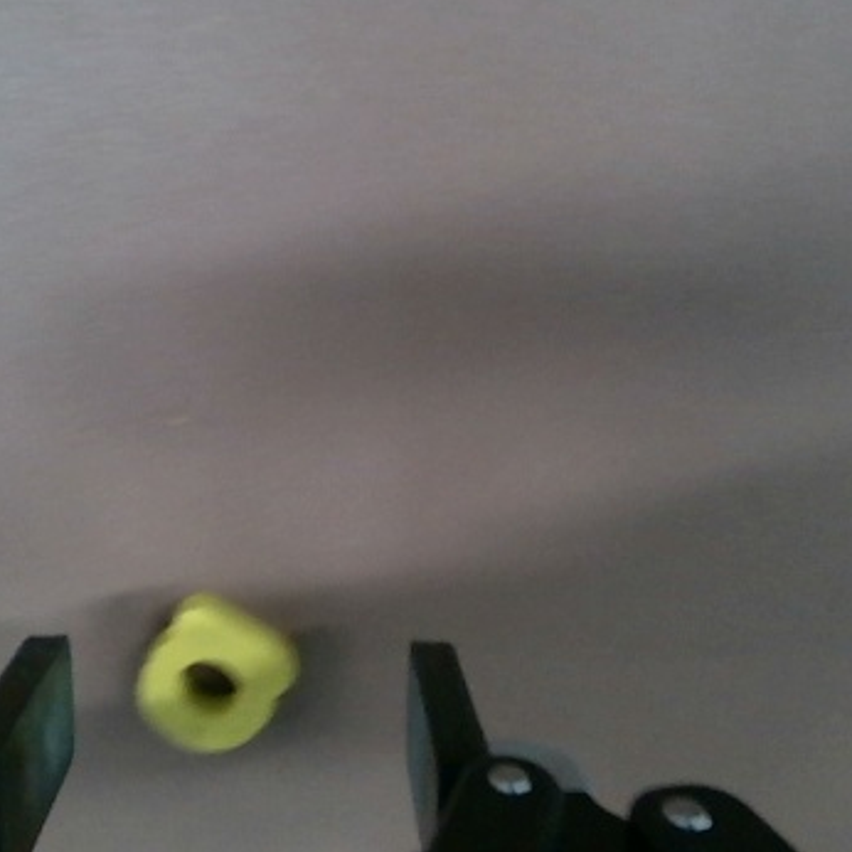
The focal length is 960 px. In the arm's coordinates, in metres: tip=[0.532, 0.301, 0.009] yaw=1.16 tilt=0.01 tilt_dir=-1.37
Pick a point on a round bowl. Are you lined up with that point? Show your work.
Round bowl: at (215, 675)
Spot straight below the gripper: (247, 666)
Error right in the image ≈ -0.007 m
Error up in the image ≈ -0.004 m
Image right, in the arm's axes = (cos(yaw), sin(yaw)) = (cos(1.16), sin(1.16)) = (0.399, 0.917)
Image up, in the arm's axes = (-sin(yaw), cos(yaw)) = (-0.917, 0.399)
Move = error right × image right + error up × image up = -0.007 × (0.399, 0.917) + (-0.004) × (-0.917, 0.399) = (0.001, -0.008) m
Goal = tip + move = (0.532, 0.301) + (0.001, -0.008) = (0.533, 0.293) m
Length of the move = √(0.001² + (-0.008)²) = 0.008 m
Lined up (within 0.02 m)? 0.008 < 0.02, so yes
